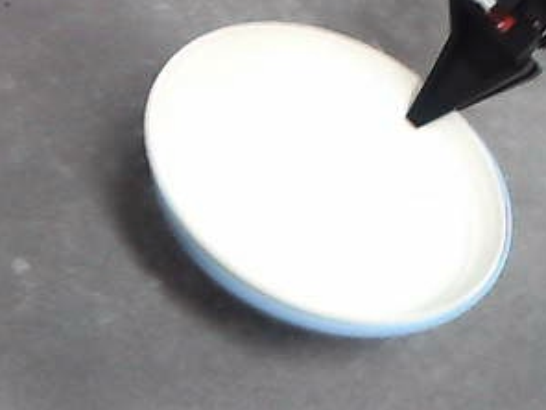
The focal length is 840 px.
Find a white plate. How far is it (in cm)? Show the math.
Position in the image: (345, 218)
Endpoints: (155, 81), (492, 284)
Apparent size = √((492 - 155)² + (284 - 81)²) = 393 px
True size ≈ 21.6 cm
Distance from the camera = focal length × true size / apparent size = 840 × 21.6 / 393 = 46.2 cm
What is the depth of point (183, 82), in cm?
47.0
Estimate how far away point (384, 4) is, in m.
0.714
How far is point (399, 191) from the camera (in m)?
0.514
